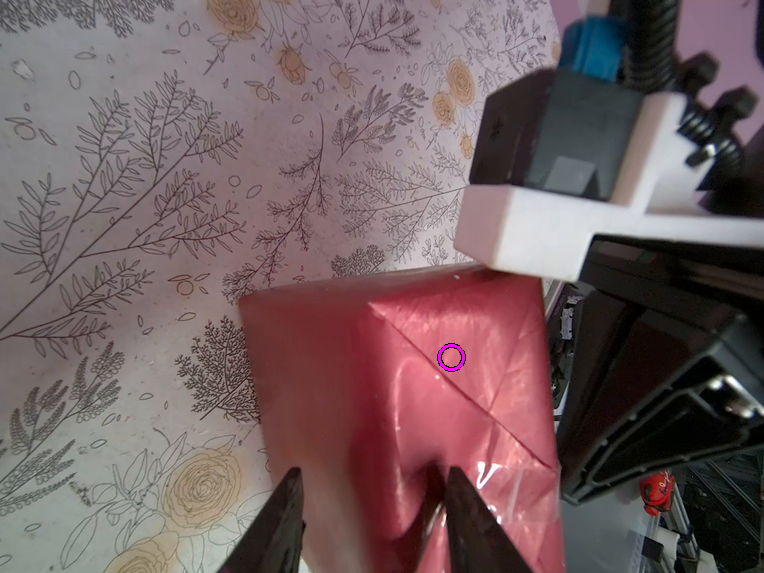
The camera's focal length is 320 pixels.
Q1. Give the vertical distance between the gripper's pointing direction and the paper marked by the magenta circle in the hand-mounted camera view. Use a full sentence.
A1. In the wrist camera image, the vertical offset of the paper marked by the magenta circle from the gripper's pointing line is 1.4 in up.

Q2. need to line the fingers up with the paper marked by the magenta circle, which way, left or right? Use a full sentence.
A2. To reach the paper marked by the magenta circle, the hand has to go right.

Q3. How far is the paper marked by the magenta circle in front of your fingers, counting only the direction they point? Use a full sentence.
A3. Along the tool axis, the paper marked by the magenta circle sits beyond the tool tip by 0.5 in.

